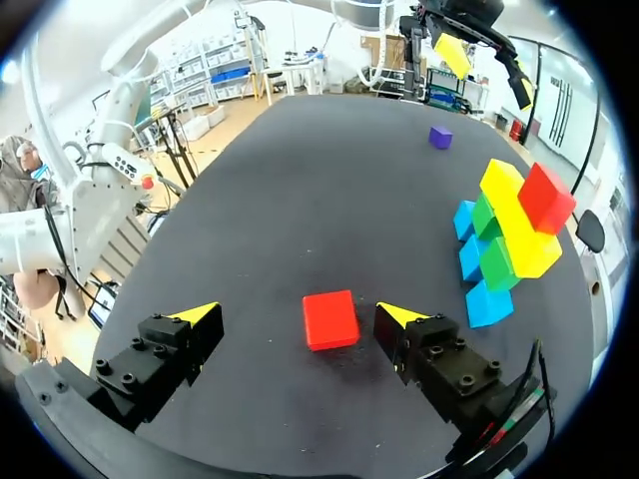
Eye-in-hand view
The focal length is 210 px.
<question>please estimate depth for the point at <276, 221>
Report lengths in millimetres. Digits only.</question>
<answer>205</answer>
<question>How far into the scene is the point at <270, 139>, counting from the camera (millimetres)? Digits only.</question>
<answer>333</answer>
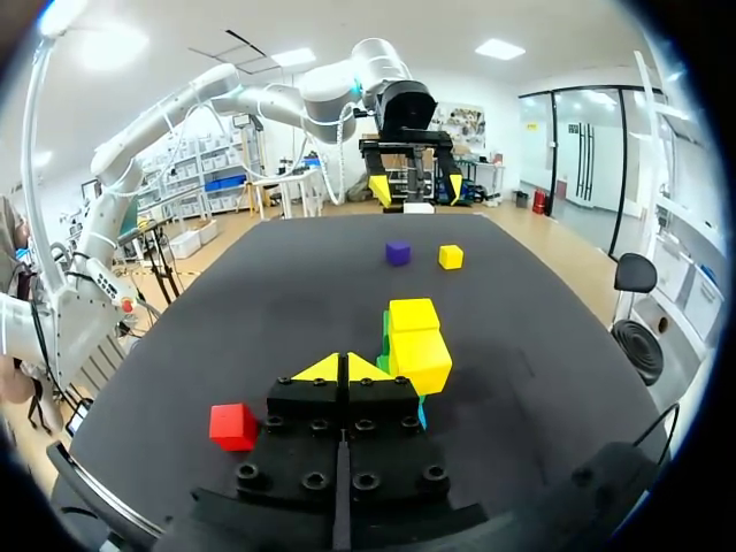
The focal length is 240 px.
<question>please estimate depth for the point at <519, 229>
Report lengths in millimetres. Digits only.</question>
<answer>2574</answer>
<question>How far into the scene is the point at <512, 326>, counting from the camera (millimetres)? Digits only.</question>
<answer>244</answer>
